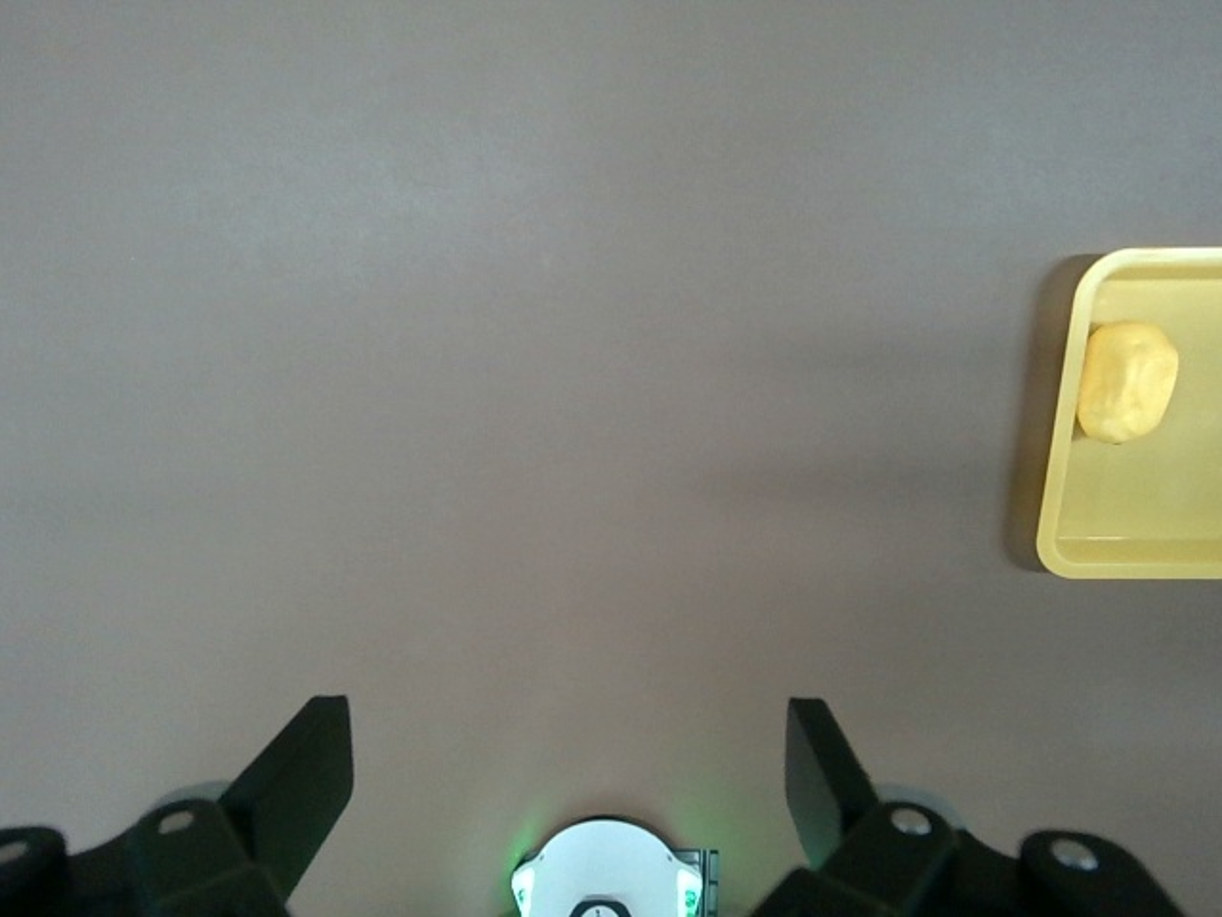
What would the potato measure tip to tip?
Looks like 8.9 centimetres.

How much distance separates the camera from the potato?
54.7 centimetres.

